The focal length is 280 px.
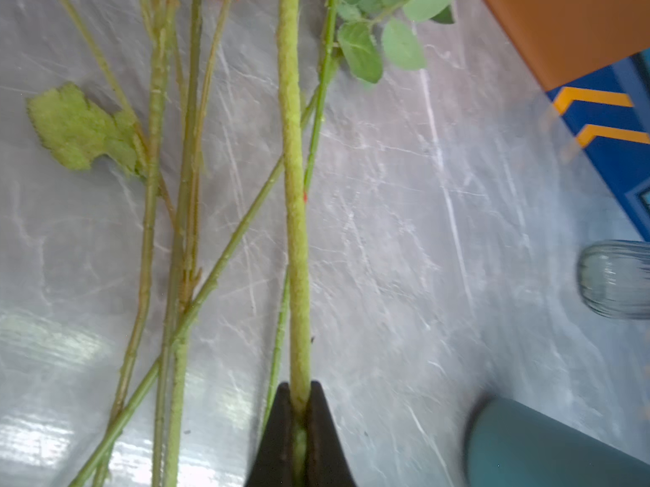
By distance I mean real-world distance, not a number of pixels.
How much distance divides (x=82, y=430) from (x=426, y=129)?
33.2cm

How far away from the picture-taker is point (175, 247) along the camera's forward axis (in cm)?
16.2

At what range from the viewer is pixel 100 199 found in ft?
0.47

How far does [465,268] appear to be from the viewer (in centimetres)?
30.8

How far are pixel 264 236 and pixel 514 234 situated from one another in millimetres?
316

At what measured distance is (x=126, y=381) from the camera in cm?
14.7

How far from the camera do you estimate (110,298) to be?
0.472ft

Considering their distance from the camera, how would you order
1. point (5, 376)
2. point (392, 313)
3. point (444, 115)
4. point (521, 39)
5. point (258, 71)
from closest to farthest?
point (5, 376) → point (258, 71) → point (392, 313) → point (444, 115) → point (521, 39)

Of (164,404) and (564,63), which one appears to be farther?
(564,63)

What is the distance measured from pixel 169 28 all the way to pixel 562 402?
1.854 feet

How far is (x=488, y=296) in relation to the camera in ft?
1.07

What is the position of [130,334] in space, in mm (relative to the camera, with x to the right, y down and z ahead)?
(-108, 48, 148)

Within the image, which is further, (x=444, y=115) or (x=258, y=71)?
(x=444, y=115)

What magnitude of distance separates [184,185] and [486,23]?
397mm

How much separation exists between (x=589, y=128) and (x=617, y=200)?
7.80 inches

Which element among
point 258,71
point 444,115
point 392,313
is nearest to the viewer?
point 258,71

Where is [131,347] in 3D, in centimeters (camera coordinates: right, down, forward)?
(-10.8, 5.4, 14.9)

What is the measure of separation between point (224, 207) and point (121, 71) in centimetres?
9.2

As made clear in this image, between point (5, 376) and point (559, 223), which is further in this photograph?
point (559, 223)

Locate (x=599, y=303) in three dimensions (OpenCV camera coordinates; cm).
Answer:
(38.4, 7.9, 43.8)

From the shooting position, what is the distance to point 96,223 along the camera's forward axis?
142mm

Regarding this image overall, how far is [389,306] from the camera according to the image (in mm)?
250

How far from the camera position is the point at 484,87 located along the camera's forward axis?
342 millimetres
